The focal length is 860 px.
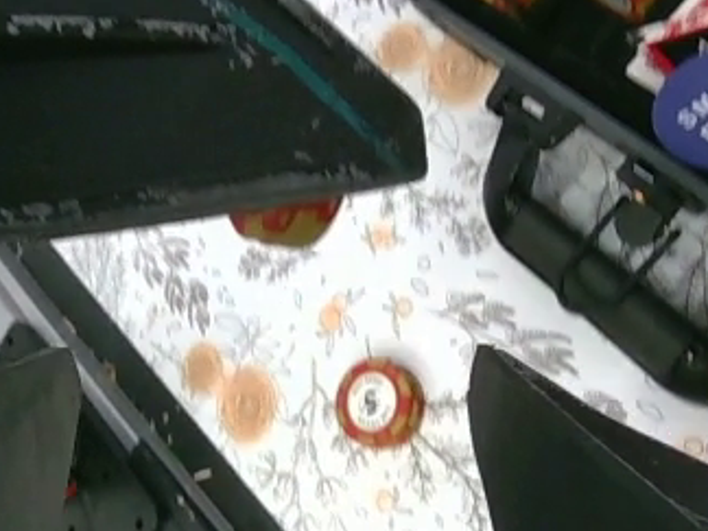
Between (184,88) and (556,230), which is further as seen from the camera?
(556,230)

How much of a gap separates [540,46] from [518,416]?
0.26m

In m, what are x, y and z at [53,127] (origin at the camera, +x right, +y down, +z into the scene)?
(-0.038, -0.017, 0.104)

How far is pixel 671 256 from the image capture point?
0.34 metres

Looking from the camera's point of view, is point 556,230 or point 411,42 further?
point 411,42

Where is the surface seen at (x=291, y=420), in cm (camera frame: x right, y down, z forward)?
(-3.2, 7.8, 42.9)

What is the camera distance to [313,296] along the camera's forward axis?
44.0 cm

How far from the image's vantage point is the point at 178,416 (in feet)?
1.56

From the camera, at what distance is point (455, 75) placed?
1.391 ft

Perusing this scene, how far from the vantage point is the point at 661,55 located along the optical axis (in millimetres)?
332

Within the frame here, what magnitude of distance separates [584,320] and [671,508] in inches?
11.19

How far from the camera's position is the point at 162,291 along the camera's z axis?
0.50 meters

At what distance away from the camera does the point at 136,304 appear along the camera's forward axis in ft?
1.69

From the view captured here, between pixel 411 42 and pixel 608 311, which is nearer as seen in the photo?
pixel 608 311

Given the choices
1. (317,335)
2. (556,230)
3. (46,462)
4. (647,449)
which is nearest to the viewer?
(647,449)

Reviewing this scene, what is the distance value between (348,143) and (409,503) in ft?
0.93

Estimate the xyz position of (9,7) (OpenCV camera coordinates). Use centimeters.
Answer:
(-4.1, -3.1, 9.9)

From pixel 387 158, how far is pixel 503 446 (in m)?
0.05

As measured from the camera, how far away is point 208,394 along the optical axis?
1.523ft

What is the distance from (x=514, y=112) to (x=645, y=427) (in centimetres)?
13.4

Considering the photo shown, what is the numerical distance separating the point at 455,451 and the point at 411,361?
0.152ft

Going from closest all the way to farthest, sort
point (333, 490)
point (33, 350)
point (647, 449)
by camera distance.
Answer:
1. point (647, 449)
2. point (333, 490)
3. point (33, 350)

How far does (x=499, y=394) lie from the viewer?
0.434ft
